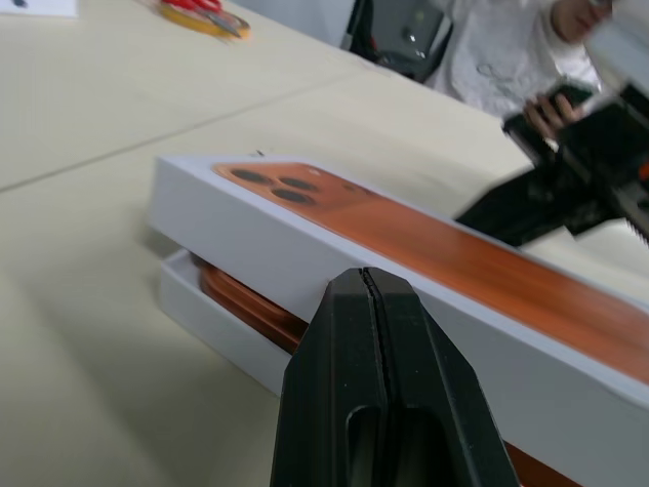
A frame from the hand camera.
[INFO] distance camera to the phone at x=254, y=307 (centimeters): 12.7
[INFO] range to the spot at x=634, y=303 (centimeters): 15.4
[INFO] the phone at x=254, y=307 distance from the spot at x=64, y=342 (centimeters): 6.6
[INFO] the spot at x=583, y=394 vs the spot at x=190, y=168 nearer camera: spot at x=583, y=394
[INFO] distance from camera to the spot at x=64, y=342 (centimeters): 13.3
